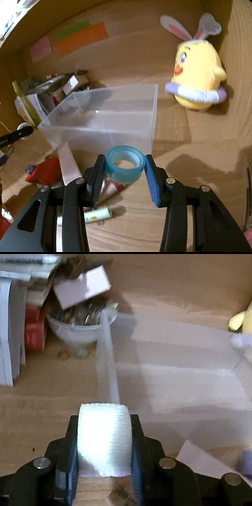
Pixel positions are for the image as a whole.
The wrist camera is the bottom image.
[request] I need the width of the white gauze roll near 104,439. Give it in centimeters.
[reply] About 2.5 cm, judging by the image.
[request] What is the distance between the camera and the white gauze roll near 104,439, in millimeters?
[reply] 90 mm or so.
